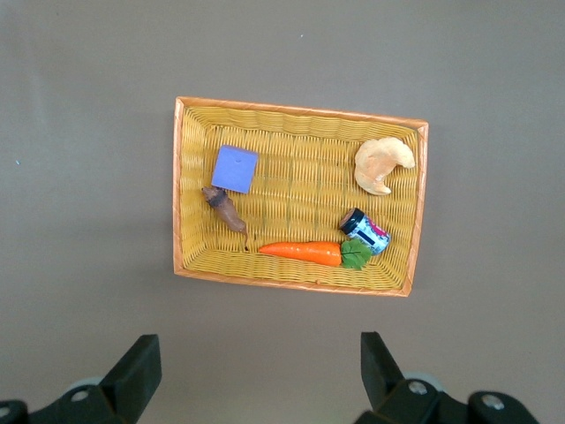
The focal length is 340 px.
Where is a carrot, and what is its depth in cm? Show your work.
Position in the image: (320, 252)
Edge pixels: (264, 245), (341, 255)
Size in the image = √((341 − 264)² + (255 − 245)²) = 78 px
Actual size ≈ 13.4 cm
Depth = focal length × actual size / size in the image = 340 × 13.4 / 78 = 58.4 cm
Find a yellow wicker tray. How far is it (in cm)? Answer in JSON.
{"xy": [305, 189], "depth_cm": 59.7}
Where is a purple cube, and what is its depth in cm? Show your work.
Position in the image: (236, 162)
Edge pixels: (229, 189), (240, 149)
Size in the image = √((240 − 229)² + (189 − 149)²) = 41 px
Actual size ≈ 6.4 cm
Depth = focal length × actual size / size in the image = 340 × 6.4 / 41 = 53.1 cm
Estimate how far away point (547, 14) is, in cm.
56.0
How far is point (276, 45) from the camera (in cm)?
56.9
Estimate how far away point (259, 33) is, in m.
0.567
